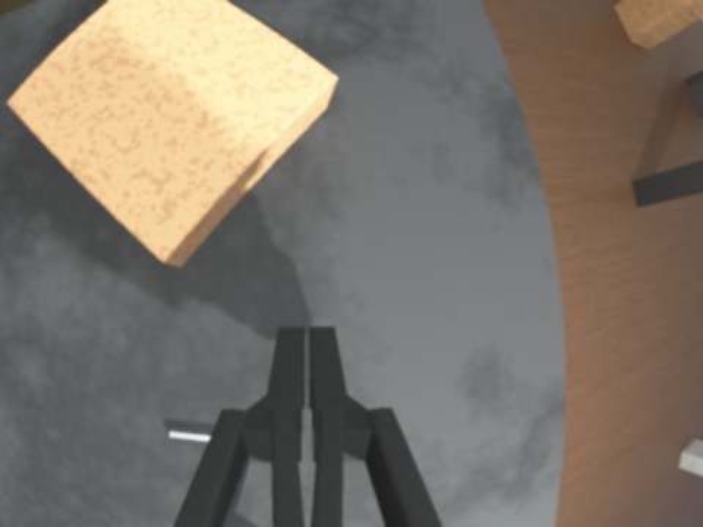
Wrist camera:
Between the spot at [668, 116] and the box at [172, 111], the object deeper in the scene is the spot at [668, 116].
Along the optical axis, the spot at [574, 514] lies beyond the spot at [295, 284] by nine hundred ninety-eight millimetres.
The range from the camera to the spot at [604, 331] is one thousand two hundred five millimetres.
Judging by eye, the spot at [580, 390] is one thousand one hundred sixty-three millimetres from the camera.
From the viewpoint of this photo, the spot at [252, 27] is one hundred thirty millimetres away.
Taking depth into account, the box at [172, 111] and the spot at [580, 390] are one thousand four hundred eighty-five millimetres apart.
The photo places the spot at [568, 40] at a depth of one thousand two hundred ninety-six millimetres.
